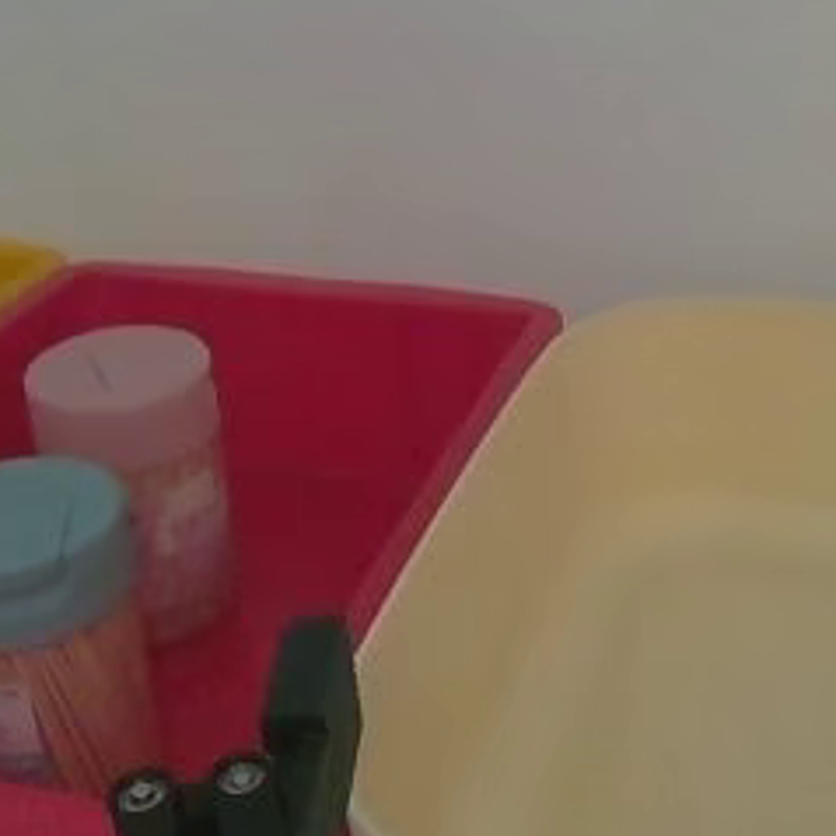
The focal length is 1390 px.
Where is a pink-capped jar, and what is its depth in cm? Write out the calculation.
Position in the image: (124, 397)
Edge pixels: (109, 326), (166, 643)
Size in the image = sqrt((166 - 109)^2 + (643 - 326)^2) = 322 px
Actual size ≈ 9.2 cm
Depth = focal length * actual size / size in the image = 1390 * 9.2 / 322 = 39.7 cm
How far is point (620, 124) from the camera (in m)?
0.531
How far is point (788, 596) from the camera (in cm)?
42.3
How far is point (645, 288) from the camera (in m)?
0.556
